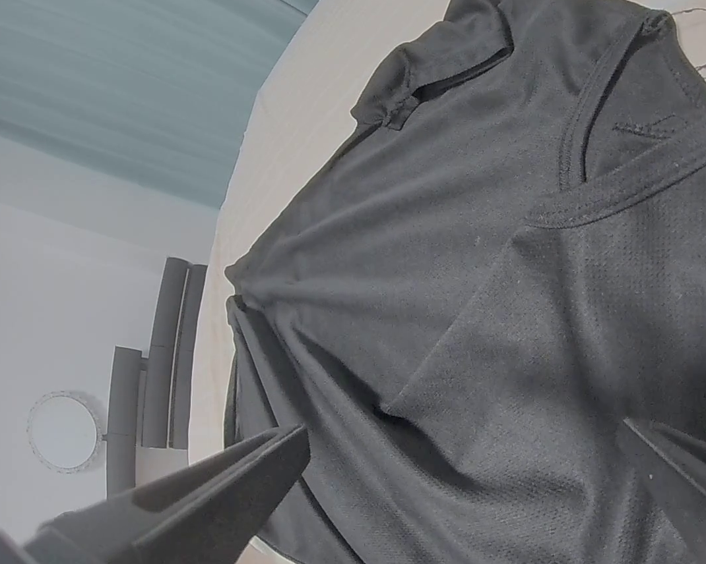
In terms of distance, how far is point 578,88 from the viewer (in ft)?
0.40

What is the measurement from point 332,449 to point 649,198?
251mm

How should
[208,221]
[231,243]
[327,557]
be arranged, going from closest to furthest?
[327,557] < [231,243] < [208,221]

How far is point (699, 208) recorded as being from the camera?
0.07 metres

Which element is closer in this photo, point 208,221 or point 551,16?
point 551,16

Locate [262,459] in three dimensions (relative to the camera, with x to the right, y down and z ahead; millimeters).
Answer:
(-24, 43, 81)

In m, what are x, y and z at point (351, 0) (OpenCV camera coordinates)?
(-0.039, -0.569, 0.581)

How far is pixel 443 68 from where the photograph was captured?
0.20 metres

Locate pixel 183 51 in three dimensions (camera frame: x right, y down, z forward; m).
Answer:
(-0.885, -1.058, 1.431)

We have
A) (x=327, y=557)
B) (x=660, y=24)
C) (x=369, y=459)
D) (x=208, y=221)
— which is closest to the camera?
(x=660, y=24)

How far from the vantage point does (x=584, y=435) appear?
10.0 cm

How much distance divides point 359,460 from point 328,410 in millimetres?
54

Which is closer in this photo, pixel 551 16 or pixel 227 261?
pixel 551 16

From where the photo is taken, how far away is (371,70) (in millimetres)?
357

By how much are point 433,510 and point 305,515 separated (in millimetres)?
163

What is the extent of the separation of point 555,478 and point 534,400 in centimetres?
3.3

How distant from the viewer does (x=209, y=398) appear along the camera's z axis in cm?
68.9

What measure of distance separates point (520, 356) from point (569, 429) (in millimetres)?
36

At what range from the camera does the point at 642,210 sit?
0.308 ft

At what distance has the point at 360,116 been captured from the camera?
0.901 feet

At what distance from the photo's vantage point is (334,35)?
1.894ft

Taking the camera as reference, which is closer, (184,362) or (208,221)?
(184,362)

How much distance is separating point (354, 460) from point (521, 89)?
25.2 centimetres
